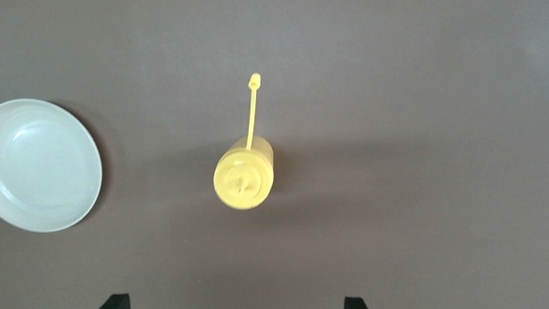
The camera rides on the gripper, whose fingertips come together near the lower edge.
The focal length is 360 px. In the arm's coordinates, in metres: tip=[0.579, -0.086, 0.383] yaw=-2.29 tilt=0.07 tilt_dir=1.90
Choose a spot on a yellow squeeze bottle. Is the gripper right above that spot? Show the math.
Yellow squeeze bottle: pixel (244, 176)
Going straight down, the gripper lands at: (259, 193)
Gap right in the picture ≈ -0.014 m
Gap up in the picture ≈ 0.019 m
Picture right, in the arm's axes = (cos(yaw), sin(yaw)) = (cos(-2.29), sin(-2.29)) = (-0.659, -0.752)
Picture up, in the arm's axes = (-sin(yaw), cos(yaw)) = (0.752, -0.659)
Move = gap right * picture right + gap up * picture up = -0.014 * (-0.659, -0.752) + 0.019 * (0.752, -0.659) = (0.024, -0.002) m
Target = tip + move = (0.579, -0.086) + (0.024, -0.002) = (0.603, -0.088) m
Distance to move = sqrt(0.024^2 + (-0.002)^2) = 0.024 m
Lined up (within 0.02 m)? 0.024 >= 0.02, so no
